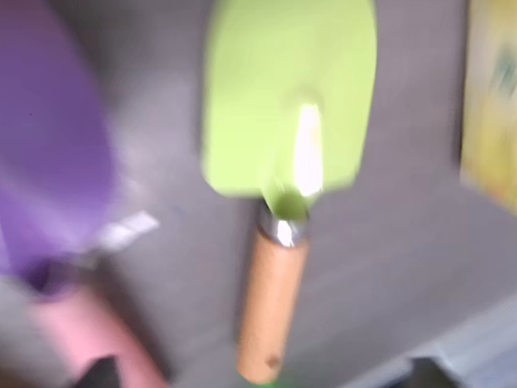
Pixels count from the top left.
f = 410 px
[INFO] the wooden handle seen at (275, 271) width estimate: 2.3 centimeters.
[INFO] depth at the wooden handle seen at (275, 271): 17.8 centimeters.
